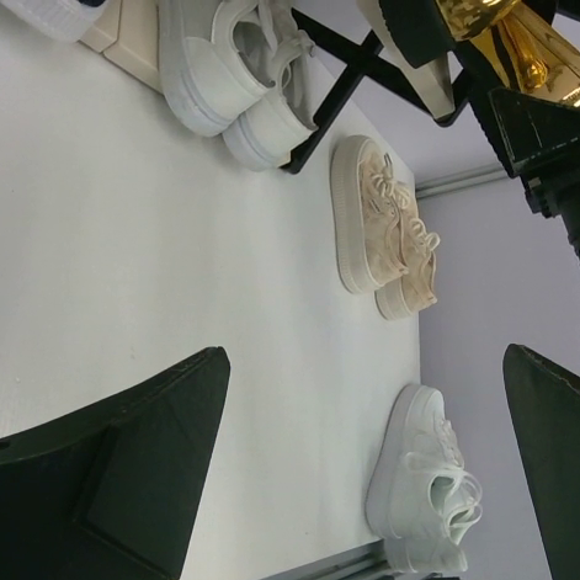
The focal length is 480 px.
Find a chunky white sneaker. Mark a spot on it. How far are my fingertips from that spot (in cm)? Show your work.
Where the fingertips would meet: pixel (364, 358), depth ~ 14.9 cm
Chunky white sneaker: pixel (219, 43), depth ~ 39.3 cm
Ahead = object depth - fingertip depth = 39.3 - 14.9 = 24.4 cm
Right of the fingertips ~ -11.7 cm
Down from the fingertips ~ -22.7 cm
Total distance = sqrt(ahead**2 + right**2 + down**2) = sqrt(24.4**2 + (-11.7)**2 + (-22.7)**2) = 35.3 cm
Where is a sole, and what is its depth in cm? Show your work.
Position in the image: (358, 280)
Opposite edges: (350, 137), (359, 292)
Apparent size = sqrt((359 - 350)**2 + (292 - 137)**2) = 155 px
Real size ~ 24.1 cm
Depth = focal length * real size / apparent size = 480 * 24.1 / 155 = 74.6 cm
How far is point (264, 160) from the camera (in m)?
0.488
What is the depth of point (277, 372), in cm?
54.8
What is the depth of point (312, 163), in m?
0.679
